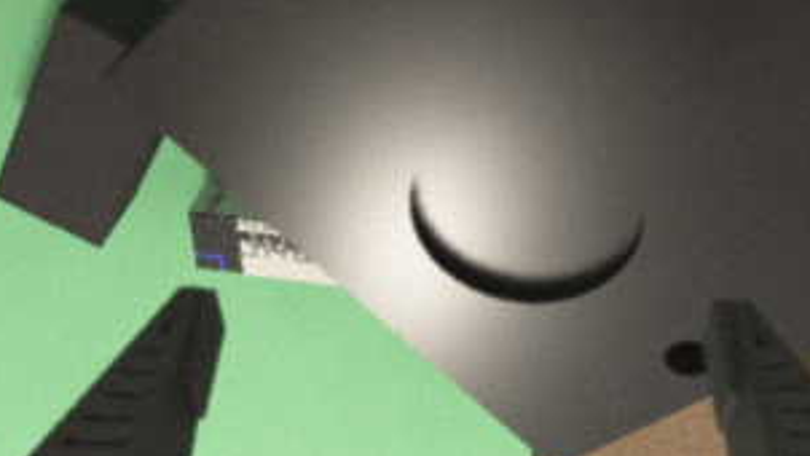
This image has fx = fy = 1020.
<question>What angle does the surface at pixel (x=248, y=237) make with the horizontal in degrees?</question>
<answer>1 deg.</answer>
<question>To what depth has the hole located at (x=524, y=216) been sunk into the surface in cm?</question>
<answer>0.4 centimeters.</answer>
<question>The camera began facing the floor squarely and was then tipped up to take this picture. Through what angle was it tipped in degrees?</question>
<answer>40 deg.</answer>
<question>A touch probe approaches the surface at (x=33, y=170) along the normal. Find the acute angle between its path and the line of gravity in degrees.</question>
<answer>0 deg.</answer>
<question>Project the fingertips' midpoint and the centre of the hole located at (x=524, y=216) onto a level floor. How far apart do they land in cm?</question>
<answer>1.7 centimeters.</answer>
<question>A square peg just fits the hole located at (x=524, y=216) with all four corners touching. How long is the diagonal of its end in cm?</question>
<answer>4.4 centimeters.</answer>
